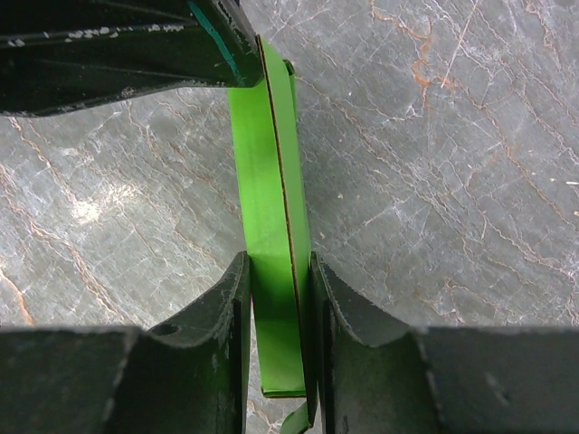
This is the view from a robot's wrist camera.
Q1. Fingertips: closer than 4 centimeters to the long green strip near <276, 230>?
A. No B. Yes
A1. B.

